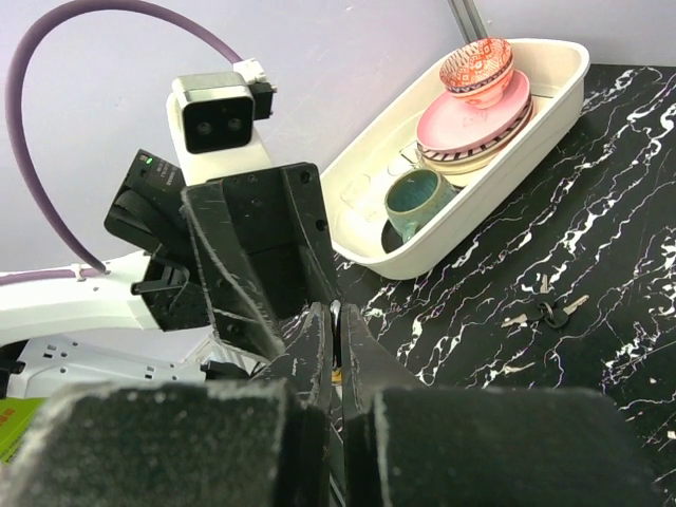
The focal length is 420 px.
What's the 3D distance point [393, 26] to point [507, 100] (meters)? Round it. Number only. 0.26
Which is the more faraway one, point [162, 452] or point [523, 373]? point [523, 373]
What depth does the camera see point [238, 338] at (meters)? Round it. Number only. 0.25
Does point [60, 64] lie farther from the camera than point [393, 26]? no
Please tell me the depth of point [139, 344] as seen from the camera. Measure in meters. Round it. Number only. 0.80
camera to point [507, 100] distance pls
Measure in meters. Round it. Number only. 0.67
